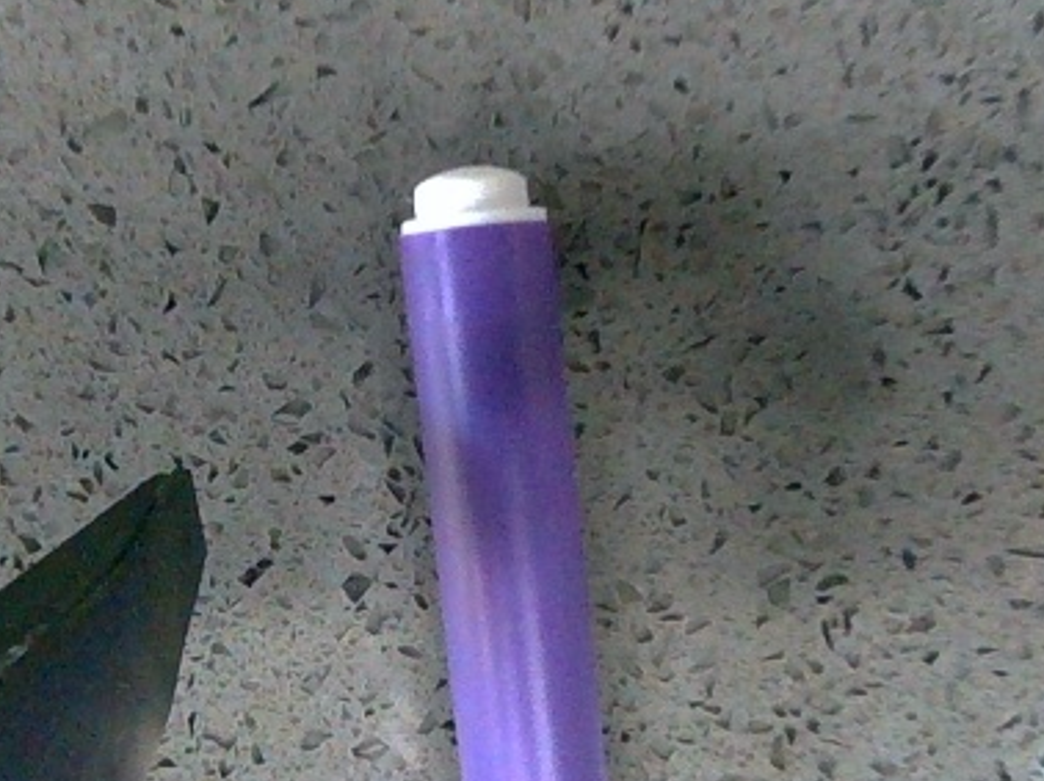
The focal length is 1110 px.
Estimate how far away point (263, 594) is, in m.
0.121
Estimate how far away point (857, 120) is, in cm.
12.3
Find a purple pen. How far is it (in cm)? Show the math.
Location: (476, 249)
Opposite edges: (436, 561), (582, 545)
Apparent size = sqrt((582 - 436)**2 + (561 - 545)**2) = 147 px
Actual size ~ 1.5 cm
Distance from the camera = focal length * actual size / apparent size = 1110 * 1.5 / 147 = 11.3 cm
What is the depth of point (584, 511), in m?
0.121
